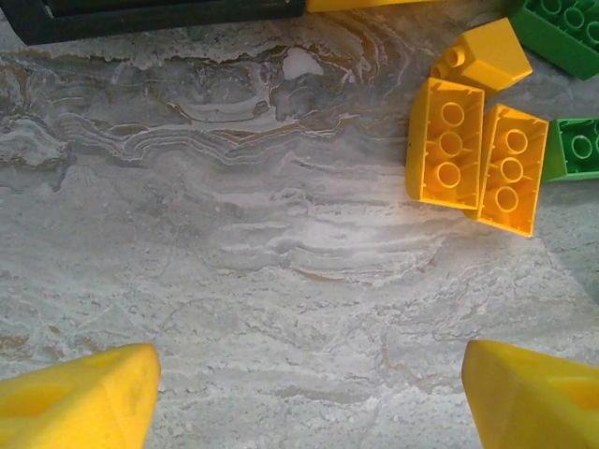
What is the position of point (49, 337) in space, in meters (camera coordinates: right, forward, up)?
(-0.112, 0.159, -0.049)

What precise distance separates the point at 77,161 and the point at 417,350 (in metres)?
0.191

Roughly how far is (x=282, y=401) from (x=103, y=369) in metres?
0.118

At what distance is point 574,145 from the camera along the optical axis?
20.3 centimetres

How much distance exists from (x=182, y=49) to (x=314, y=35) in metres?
0.071

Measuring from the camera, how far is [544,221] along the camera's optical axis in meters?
0.213

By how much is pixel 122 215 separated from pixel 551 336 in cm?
23.7

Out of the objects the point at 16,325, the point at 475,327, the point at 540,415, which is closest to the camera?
the point at 540,415

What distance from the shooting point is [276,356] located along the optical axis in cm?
17.6

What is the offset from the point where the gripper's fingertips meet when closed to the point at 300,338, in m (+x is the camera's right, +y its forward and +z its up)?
(-0.003, 0.087, -0.020)

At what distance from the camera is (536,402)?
6.4cm

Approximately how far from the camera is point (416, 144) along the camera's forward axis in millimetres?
186

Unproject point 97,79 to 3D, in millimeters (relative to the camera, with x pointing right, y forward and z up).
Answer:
(-100, 176, 70)

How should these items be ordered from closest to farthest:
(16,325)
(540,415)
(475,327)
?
(540,415)
(16,325)
(475,327)

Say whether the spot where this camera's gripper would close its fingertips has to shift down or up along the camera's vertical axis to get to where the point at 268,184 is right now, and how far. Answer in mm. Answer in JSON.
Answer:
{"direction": "up", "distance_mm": 55}

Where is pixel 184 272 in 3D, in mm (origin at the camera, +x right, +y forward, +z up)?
(-56, 173, -23)

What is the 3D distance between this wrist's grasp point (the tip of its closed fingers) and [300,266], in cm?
9.2

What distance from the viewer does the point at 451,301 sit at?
19.6 centimetres

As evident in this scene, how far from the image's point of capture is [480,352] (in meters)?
0.084

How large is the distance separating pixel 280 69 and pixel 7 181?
140mm

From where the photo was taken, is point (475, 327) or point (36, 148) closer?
point (36, 148)

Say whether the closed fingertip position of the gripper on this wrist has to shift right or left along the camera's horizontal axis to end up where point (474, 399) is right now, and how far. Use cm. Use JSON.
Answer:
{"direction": "right", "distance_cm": 3.9}

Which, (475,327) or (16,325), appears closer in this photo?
(16,325)

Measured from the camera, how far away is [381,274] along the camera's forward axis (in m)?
0.191

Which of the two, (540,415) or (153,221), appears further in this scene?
(153,221)

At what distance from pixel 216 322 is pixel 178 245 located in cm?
4.1

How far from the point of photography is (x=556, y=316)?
207 millimetres
